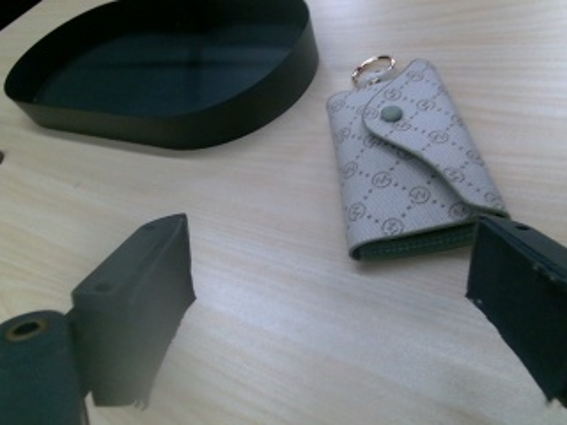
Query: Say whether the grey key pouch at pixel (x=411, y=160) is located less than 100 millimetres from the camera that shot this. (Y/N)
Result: N.
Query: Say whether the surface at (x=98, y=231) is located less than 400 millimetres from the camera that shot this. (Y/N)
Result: Y.
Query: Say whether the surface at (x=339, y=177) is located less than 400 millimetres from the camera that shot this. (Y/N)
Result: Y.
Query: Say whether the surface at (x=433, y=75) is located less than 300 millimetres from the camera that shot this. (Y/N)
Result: Y.
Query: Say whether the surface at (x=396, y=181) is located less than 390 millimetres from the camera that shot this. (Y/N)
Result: Y.
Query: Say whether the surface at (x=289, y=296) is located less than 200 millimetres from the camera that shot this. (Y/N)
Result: Y.
